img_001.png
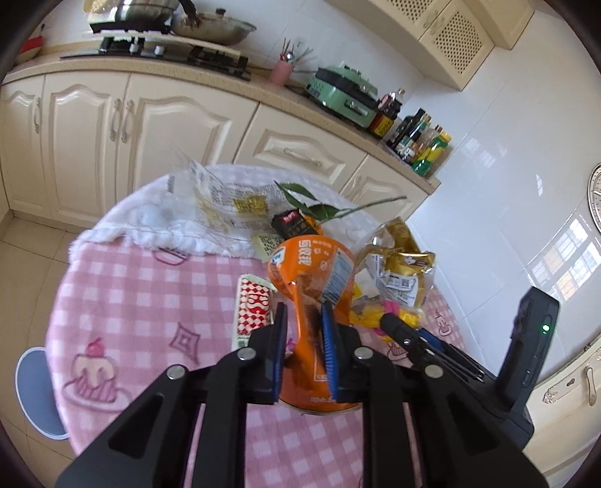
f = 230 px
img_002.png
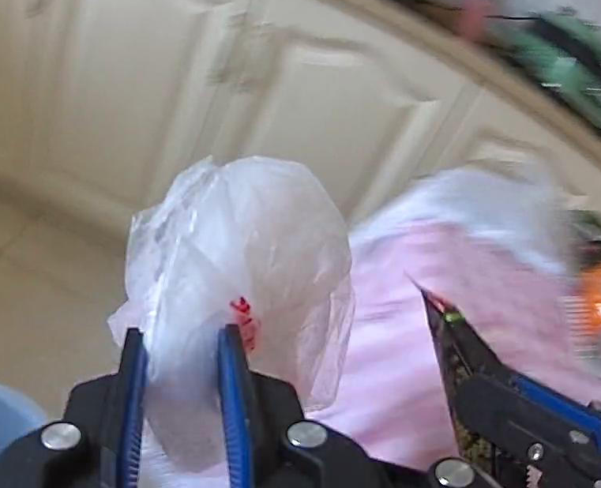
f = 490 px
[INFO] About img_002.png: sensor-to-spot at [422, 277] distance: 30.6 cm
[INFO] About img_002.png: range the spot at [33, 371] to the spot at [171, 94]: 61.5 cm
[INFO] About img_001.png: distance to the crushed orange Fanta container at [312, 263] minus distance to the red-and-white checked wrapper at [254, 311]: -4.5 cm
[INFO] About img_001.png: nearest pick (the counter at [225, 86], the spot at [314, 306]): The spot at [314, 306]
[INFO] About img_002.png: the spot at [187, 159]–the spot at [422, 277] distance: 76.1 cm
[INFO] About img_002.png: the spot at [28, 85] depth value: 90.0 cm
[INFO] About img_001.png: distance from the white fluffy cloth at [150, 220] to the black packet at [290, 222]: 15.7 cm
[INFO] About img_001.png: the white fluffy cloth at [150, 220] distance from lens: 19.3 cm
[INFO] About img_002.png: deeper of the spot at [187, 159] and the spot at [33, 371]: The spot at [187, 159]
